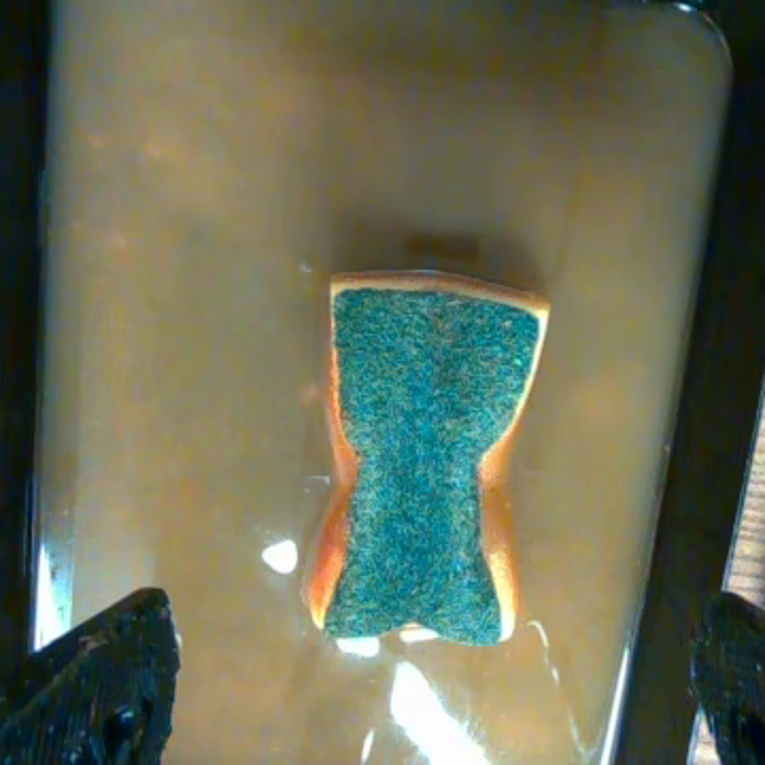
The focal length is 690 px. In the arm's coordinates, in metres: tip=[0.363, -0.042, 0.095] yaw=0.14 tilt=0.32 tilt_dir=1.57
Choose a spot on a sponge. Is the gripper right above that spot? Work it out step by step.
Sponge: pixel (421, 460)
Spot straight below the gripper: (419, 483)
Gap right in the image ≈ 0.001 m
Gap up in the image ≈ 0.005 m
Image right, in the arm's axes = (cos(yaw), sin(yaw)) = (cos(0.14), sin(0.14)) = (0.990, 0.140)
Image up, in the arm's axes = (-sin(yaw), cos(yaw)) = (-0.140, 0.990)
Move = gap right × image right + gap up × image up = 0.001 × (0.990, 0.140) + 0.005 × (-0.140, 0.990) = (0.000, 0.005) m
Target = tip + move = (0.363, -0.042) + (0.000, 0.005) = (0.363, -0.037) m
Length of the move = √(0.000² + 0.005²) = 0.005 m
Lined up (within 0.02 m)? 0.005 < 0.02, so yes
